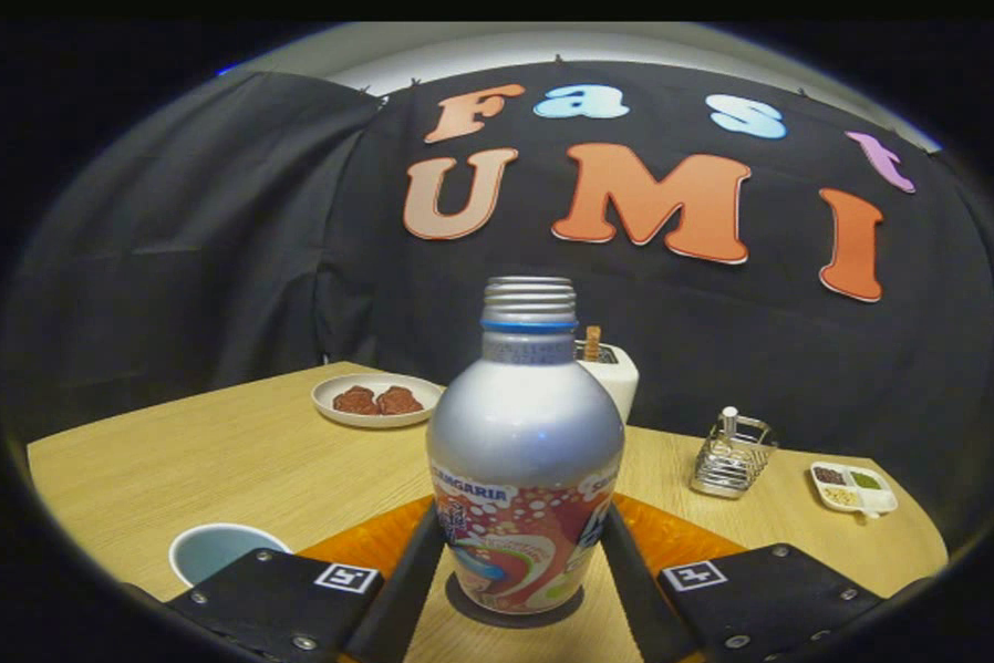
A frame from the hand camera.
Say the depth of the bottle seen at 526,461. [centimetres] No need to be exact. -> 9
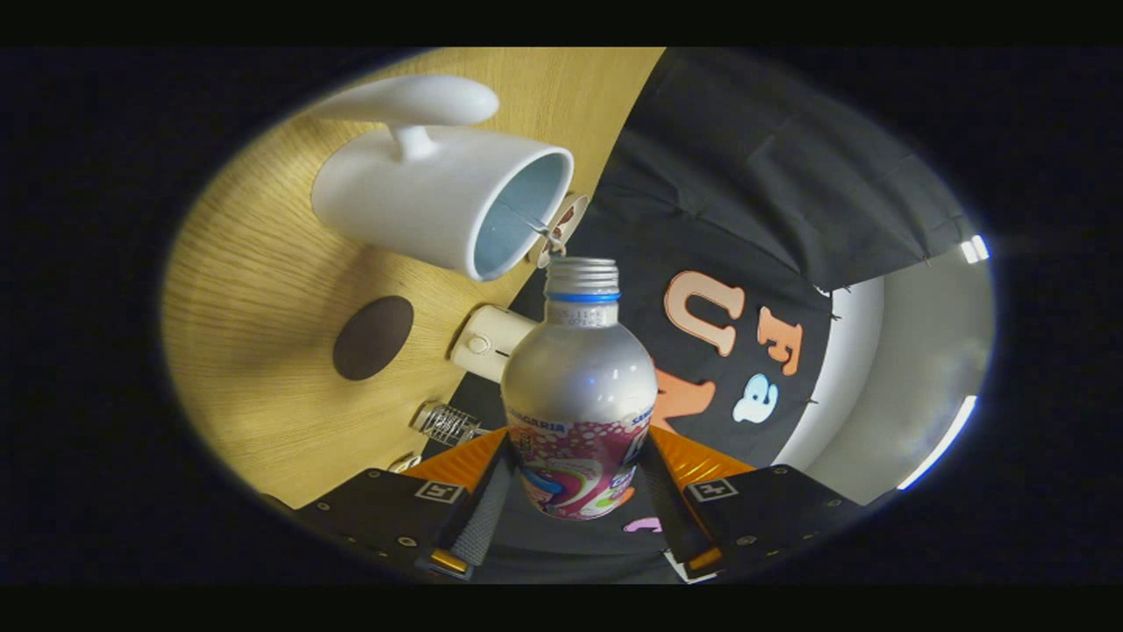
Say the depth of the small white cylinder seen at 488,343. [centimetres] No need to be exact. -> 39
